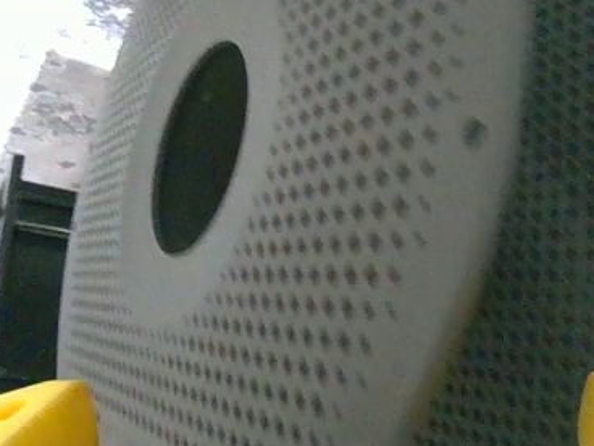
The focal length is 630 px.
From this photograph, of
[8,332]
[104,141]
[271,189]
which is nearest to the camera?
[271,189]

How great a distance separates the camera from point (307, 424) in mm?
93

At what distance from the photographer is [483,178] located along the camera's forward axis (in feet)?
0.238

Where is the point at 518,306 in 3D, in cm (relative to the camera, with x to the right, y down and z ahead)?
(5.0, 1.8, 14.0)

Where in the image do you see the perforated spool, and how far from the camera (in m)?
(346, 185), 0.097 m

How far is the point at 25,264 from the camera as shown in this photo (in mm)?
308

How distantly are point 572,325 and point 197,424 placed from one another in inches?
3.03

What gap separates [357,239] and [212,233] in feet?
0.164

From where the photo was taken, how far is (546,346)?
0.436 feet

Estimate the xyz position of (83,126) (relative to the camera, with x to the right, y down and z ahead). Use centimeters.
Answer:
(-16.5, -7.5, 49.1)

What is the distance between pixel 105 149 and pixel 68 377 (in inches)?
2.93

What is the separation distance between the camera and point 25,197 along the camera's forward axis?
1.051 ft

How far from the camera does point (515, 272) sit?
5.62 inches

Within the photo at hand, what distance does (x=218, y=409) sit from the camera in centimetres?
11.6

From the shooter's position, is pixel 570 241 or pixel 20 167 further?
pixel 20 167

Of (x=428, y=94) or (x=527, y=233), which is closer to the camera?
(x=428, y=94)

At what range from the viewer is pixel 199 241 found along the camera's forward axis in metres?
0.144
